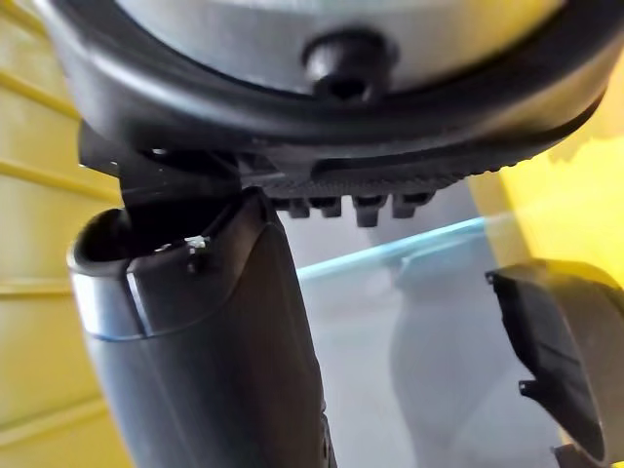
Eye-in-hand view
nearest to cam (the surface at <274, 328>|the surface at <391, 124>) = surface at <274, 328>
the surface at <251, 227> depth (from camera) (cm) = 6.1
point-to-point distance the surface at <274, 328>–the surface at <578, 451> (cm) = 18.9
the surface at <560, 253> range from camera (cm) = 17.5
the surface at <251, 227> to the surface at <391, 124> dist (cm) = 5.3
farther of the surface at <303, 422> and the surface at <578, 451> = surface at <578, 451>
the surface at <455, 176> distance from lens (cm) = 6.5
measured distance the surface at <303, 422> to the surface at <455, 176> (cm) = 6.6
